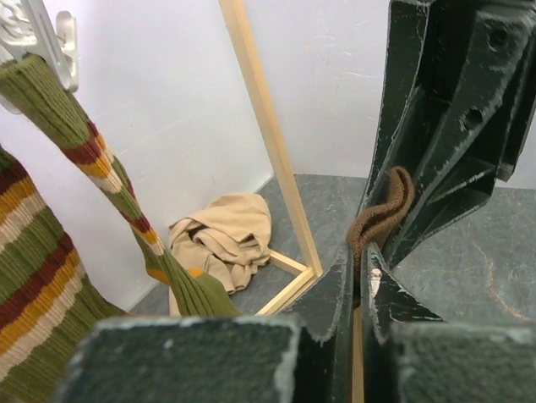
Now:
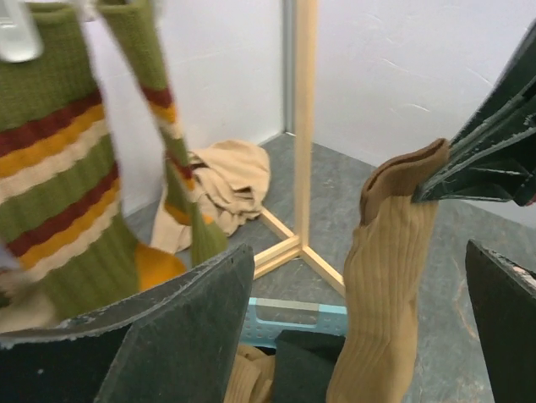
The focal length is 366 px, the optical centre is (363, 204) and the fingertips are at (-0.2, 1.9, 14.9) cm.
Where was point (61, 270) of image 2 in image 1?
[25, 365]
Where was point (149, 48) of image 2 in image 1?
[52, 105]
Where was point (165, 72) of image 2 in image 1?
[82, 127]
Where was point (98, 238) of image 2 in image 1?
[63, 319]
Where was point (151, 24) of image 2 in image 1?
[53, 81]
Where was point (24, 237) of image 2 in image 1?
out of view
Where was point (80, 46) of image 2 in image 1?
out of view
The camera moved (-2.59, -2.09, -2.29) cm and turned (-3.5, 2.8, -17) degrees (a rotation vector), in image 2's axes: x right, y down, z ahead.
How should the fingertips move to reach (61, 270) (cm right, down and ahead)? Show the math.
Match in image 1: (25, 365)
Lens distortion: small
Without the rotation = (25, 365) rotated by (3.5, -2.8, 17) degrees = (-34, 236)
Parallax in x = -34 - 61 = -95 px
Pixels from centre = -34 - 363 = -397 px
Depth = (focal length · move right - pixels from centre · move ahead) / parallax = (366 · (-2.59) - (-397) · (-2.29)) / (-95) = (-947.94 - 909.13) / (-95) = -1857.07 / (-95) = 19.5 cm
Right of the camera ≈ -16.3 cm
Down from the camera ≈ 3.6 cm
Offset = (right, down, depth) - fingertips = (-16.3, 3.6, 19.5) - (-0.2, 1.9, 14.9) = (-16.1, 1.7, 4.6) cm
Would closing now pinch that exact spot? no
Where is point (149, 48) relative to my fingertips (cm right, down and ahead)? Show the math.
Match in image 1: (52, 105)
Lens distortion: small
Without the rotation = (52, 105) rotated by (3.5, -2.8, 17) degrees = (61, -20)
Parallax in x = 61 - 149 = -88 px
Pixels from centre = 61 - 363 = -302 px
Depth = (focal length · move right - pixels from centre · move ahead) / parallax = (366 · (-2.59) - (-302) · (-2.29)) / (-88) = (-947.94 - 691.58) / (-88) = -1639.52 / (-88) = 18.6 cm
Right of the camera = (x - centre x) · depth / focal length = (149 - 363) · 18.6 / 366 = -10.9 cm
Down from the camera = (y - centre y) · depth / focal length = (48 - 204) · 18.6 / 366 = -7.9 cm
Offset = (right, down, depth) - fingertips = (-10.9, -7.9, 18.6) - (-0.2, 1.9, 14.9) = (-10.7, -9.8, 3.7) cm
Would closing now pinch that exact spot? no
